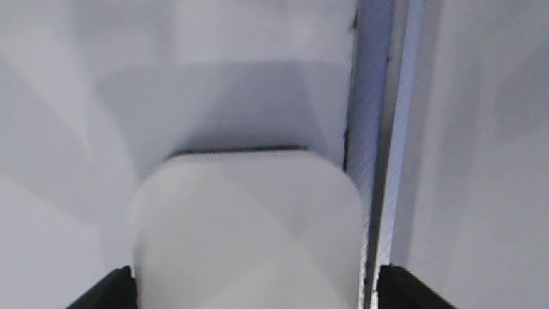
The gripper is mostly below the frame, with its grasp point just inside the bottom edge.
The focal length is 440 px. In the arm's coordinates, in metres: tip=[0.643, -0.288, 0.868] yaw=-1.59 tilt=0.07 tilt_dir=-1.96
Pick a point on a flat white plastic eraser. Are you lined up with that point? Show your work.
Flat white plastic eraser: at (249, 292)
Going straight down, the gripper lands at: (254, 283)
Gap right in the picture ≈ -0.001 m
Gap up in the picture ≈ -0.003 m
Picture right, in the arm's axes = (cos(yaw), sin(yaw)) = (cos(-1.59), sin(-1.59)) = (-0.019, -1.000)
Picture up, in the arm's axes = (-sin(yaw), cos(yaw)) = (1.000, -0.019)
Move = gap right × picture right + gap up × picture up = -0.001 × (-0.019, -1.000) + (-0.003) × (1.000, -0.019) = (-0.003, 0.001) m
Goal = tip + move = (0.643, -0.288) + (-0.003, 0.001) = (0.640, -0.287) m
Distance to move = √((-0.003)² + 0.001²) = 0.003 m
Lined up (within 0.02 m)? 0.003 < 0.02, so yes
